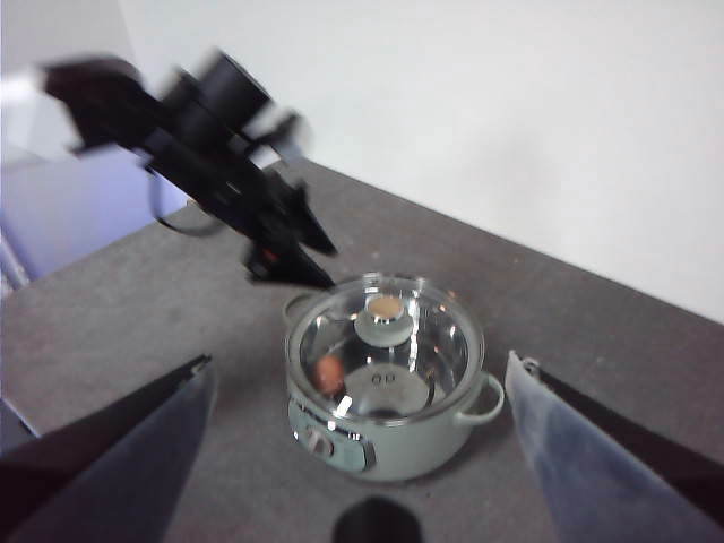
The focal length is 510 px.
is the pot seen at x=385, y=437 closer than 92 cm to the camera
Yes.

Quick one: the egg seen at x=329, y=373 or the point at x=620, y=226, which is farther out from the camera?
point at x=620, y=226

dist the egg seen at x=329, y=373 to the pot seen at x=385, y=437? In cm, please.
14.1

Would you say the point at x=368, y=289 sits under 100 cm away from the camera?
Yes.

Out of the point at x=494, y=218 and the point at x=17, y=216, which is closer in?
point at x=494, y=218

Find the depth of the point at x=379, y=316. In cm, please.
56.5

The point at x=78, y=230 — depth? In cm, please.
147.7

